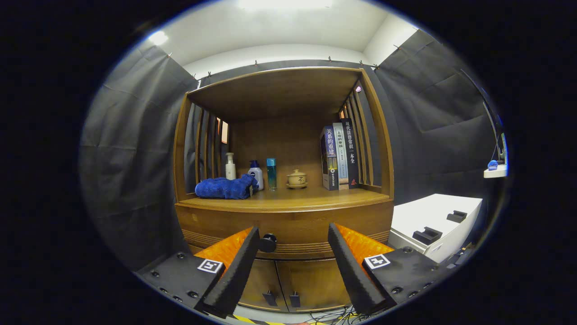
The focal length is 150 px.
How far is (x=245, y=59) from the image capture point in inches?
44.09

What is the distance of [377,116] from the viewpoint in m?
0.294

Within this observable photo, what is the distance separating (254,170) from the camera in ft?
2.038

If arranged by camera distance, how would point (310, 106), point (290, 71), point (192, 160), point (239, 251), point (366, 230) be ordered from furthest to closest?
1. point (192, 160)
2. point (310, 106)
3. point (290, 71)
4. point (366, 230)
5. point (239, 251)

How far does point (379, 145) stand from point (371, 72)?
4.422ft

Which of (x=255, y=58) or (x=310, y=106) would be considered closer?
(x=310, y=106)

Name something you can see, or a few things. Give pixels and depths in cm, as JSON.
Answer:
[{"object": "drawer", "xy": [289, 225], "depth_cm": 27.1}]

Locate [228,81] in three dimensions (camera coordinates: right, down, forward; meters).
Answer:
(-0.199, -0.292, 0.345)

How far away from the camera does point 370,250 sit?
0.253 feet

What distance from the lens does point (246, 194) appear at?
41.3 centimetres

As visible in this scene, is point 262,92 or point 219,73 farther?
point 219,73

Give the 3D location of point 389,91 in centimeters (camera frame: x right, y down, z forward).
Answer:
(93.4, -80.2, 98.5)

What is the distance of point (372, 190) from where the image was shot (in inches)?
13.94

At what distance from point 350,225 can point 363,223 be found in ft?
0.104

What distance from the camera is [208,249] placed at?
3.25 inches

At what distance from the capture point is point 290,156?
27.01 inches

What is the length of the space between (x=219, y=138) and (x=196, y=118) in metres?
0.792

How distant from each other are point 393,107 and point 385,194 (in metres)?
1.187
